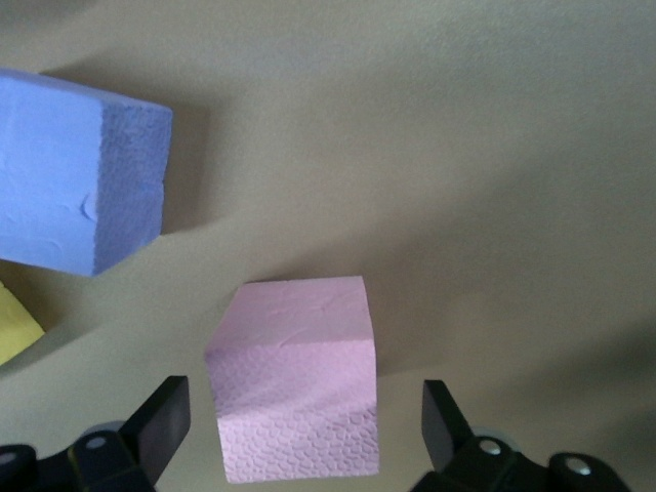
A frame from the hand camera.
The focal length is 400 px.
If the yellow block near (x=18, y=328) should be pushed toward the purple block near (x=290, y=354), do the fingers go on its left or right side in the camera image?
left
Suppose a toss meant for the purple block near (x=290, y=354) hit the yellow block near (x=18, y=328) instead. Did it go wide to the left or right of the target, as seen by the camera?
left
